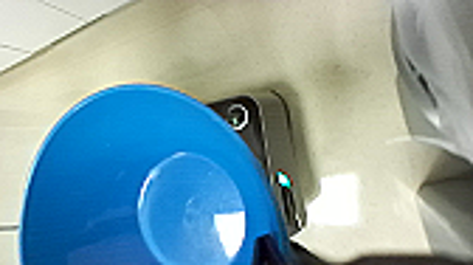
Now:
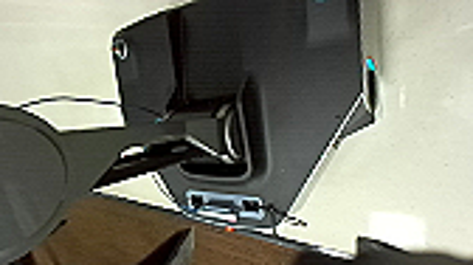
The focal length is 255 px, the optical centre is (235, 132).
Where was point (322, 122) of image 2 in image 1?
hidden
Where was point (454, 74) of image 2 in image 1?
[369, 184]
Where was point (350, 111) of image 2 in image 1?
hidden
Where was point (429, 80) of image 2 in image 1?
[351, 189]
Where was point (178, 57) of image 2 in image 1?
hidden
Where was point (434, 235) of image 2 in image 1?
out of view
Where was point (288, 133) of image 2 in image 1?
hidden
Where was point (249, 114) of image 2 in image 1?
hidden
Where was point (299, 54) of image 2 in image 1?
hidden
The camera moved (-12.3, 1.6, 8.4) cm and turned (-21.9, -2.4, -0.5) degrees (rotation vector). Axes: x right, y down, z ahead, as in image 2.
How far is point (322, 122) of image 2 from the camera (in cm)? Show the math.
Match in image 1: hidden, so can't triangulate
Estimated depth ≈ 46.9 cm
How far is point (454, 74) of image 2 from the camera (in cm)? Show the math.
Match in image 1: (369, 184)
Lens distortion: small
Without the rotation = (369, 184) rotated by (21.9, 2.4, 0.5) degrees = (382, 87)
Shift in x = 382 - 454 = -72 px
Pixels from centre = 382 - 235 = 147 px
Depth = (focal length × move right - pixels from centre × move ahead) / shift = (255 × (-12.3) - 147 × 8.4) / (-72) = (-3136.5 - 1234.8) / (-72) = -4371.3 / (-72) = 60.7 cm
